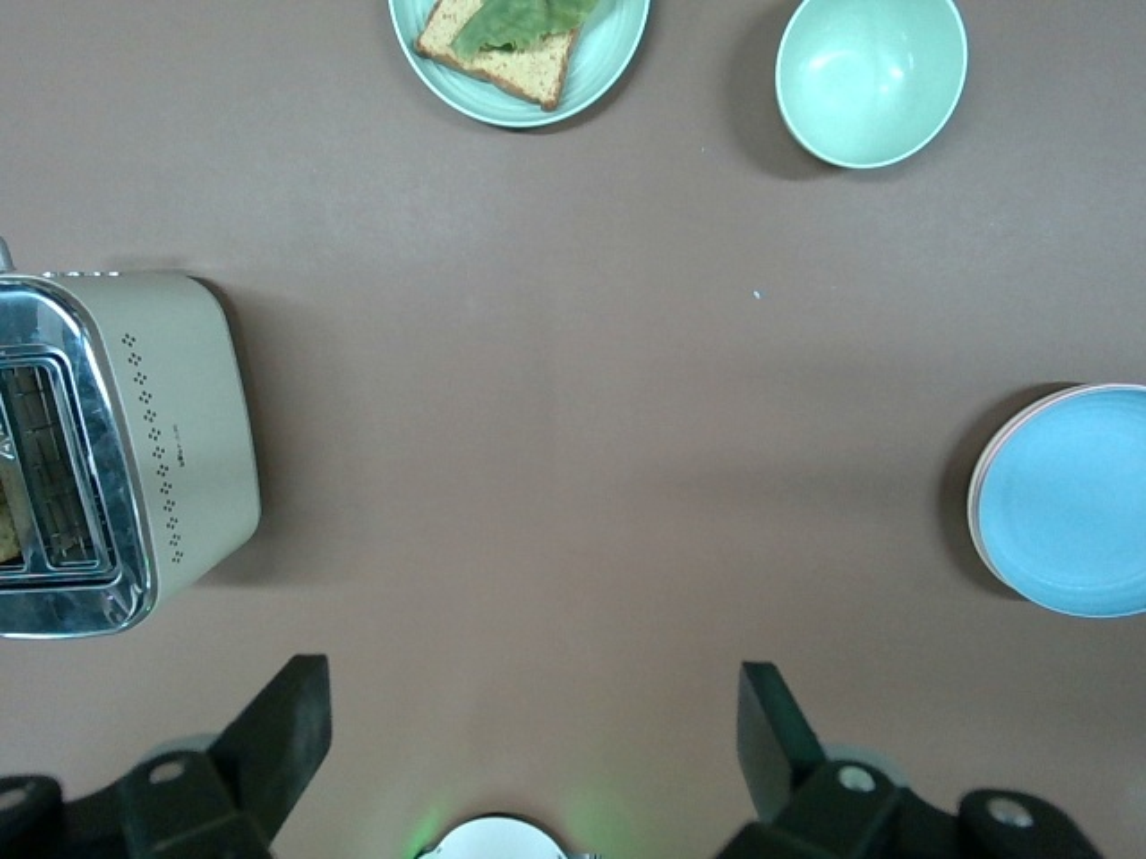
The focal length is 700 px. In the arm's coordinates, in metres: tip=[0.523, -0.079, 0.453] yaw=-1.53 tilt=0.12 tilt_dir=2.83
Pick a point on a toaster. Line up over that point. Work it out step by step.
Toaster: pixel (129, 478)
Spot straight below the gripper: (587, 406)
Gap right in the image ≈ -0.299 m
Gap up in the image ≈ -0.017 m
Image right, in the arm's axes = (cos(yaw), sin(yaw)) = (cos(-1.53), sin(-1.53)) = (0.041, -0.999)
Image up, in the arm's axes = (-sin(yaw), cos(yaw)) = (0.999, 0.041)
Move = gap right × image right + gap up × image up = -0.299 × (0.041, -0.999) + (-0.017) × (0.999, 0.041) = (-0.029, 0.298) m
Goal = tip + move = (0.523, -0.079) + (-0.029, 0.298) = (0.494, 0.219) m
Distance to move = √((-0.029)² + 0.298²) = 0.299 m
Lined up to begin with (within 0.02 m)? 0.299 ≥ 0.02, so no
